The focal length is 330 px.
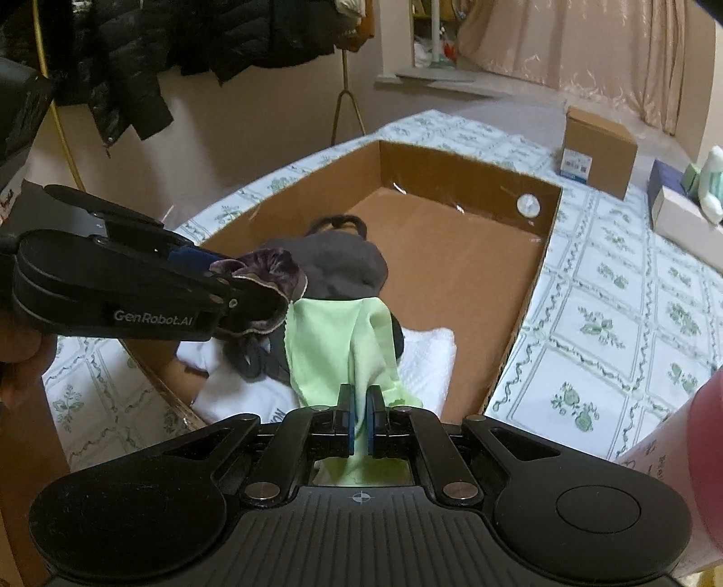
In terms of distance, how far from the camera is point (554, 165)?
465 mm

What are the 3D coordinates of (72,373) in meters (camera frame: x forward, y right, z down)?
(0.228, -0.271, 0.058)

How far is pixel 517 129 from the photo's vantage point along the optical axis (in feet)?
1.98

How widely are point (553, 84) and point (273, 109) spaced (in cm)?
154.6

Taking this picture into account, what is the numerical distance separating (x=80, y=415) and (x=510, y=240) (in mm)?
431

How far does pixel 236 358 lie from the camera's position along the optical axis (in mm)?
188

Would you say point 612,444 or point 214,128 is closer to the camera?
point 612,444

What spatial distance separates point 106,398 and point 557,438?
0.34 m

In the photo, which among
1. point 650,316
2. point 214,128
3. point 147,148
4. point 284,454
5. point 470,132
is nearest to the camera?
point 284,454

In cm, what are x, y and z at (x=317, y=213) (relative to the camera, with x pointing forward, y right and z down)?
(32.1, -4.2, -9.7)

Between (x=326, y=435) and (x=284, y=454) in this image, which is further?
(x=326, y=435)

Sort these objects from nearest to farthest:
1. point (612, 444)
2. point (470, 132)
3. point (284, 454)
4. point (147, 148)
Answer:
point (284, 454)
point (612, 444)
point (470, 132)
point (147, 148)

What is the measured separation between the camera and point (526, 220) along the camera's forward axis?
314 millimetres

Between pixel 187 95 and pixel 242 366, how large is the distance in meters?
1.26

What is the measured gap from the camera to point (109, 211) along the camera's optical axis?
0.14 metres

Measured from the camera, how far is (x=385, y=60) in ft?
4.34

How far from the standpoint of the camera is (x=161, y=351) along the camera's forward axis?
0.706 ft

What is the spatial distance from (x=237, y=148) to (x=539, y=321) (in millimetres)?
1370

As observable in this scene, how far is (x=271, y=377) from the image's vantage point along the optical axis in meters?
0.19

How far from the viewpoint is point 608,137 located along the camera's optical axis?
1.162 feet

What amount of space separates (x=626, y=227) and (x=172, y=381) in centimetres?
53.4

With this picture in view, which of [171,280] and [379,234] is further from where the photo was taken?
[379,234]

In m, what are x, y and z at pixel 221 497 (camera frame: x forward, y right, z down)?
(0.051, -0.025, 0.034)
